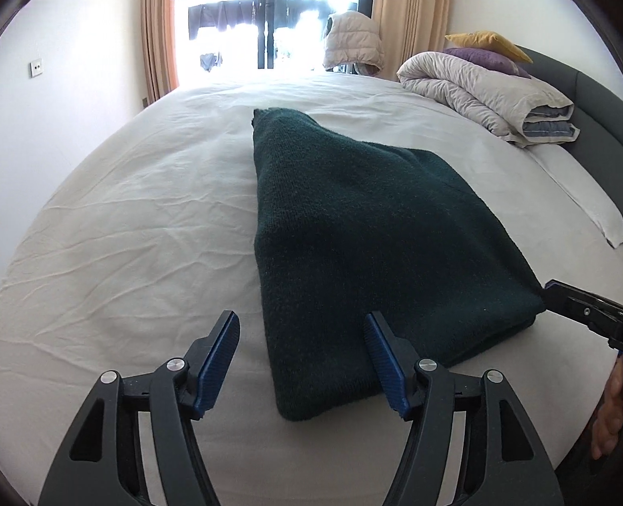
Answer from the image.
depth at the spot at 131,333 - 116 millimeters.
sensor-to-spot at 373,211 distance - 155 millimeters.
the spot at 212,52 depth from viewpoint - 2435 millimeters.
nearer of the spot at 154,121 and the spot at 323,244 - The spot at 323,244.
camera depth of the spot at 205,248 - 166 millimeters.
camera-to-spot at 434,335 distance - 124 millimeters.
